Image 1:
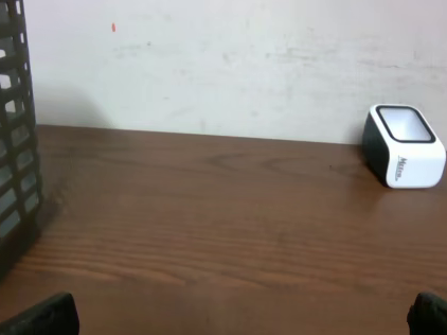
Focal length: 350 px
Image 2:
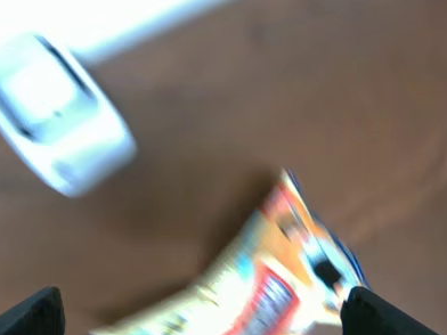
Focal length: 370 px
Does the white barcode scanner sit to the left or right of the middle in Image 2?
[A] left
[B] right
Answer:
[A] left
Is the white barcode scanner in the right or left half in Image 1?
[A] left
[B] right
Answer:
[B] right
